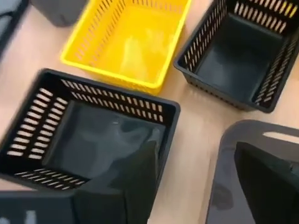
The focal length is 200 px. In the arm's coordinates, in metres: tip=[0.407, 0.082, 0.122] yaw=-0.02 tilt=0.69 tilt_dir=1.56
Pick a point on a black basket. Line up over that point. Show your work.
Black basket: at (88, 140)
Going straight down, the gripper lands at: (190, 166)
Error right in the picture ≈ -0.122 m
Error up in the picture ≈ 0.030 m
Picture right, in the arm's axes = (cos(yaw), sin(yaw)) = (cos(-0.02), sin(-0.02)) = (1.000, -0.020)
Picture up, in the arm's axes = (-sin(yaw), cos(yaw)) = (0.020, 1.000)
Move = error right × picture right + error up × picture up = -0.122 × (1.000, -0.020) + 0.030 × (0.020, 1.000) = (-0.121, 0.032) m
Target = tip + move = (0.407, 0.082) + (-0.121, 0.032) = (0.286, 0.114) m
Length of the move = √((-0.121)² + 0.032²) = 0.125 m
Lined up before moving (within 0.02 m)? 0.125 ≥ 0.02, so no
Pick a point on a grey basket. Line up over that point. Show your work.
Grey basket: at (281, 149)
Going straight down, the gripper lands at: (190, 166)
Error right in the picture ≈ 0.110 m
Error up in the picture ≈ 0.019 m
Picture right, in the arm's axes = (cos(yaw), sin(yaw)) = (cos(-0.02), sin(-0.02)) = (1.000, -0.020)
Picture up, in the arm's axes = (-sin(yaw), cos(yaw)) = (0.020, 1.000)
Move = error right × picture right + error up × picture up = 0.110 × (1.000, -0.020) + 0.019 × (0.020, 1.000) = (0.110, 0.017) m
Target = tip + move = (0.407, 0.082) + (0.110, 0.017) = (0.517, 0.099) m
Length of the move = √(0.110² + 0.017²) = 0.111 m
Lined up before moving (within 0.02 m)? 0.111 ≥ 0.02, so no
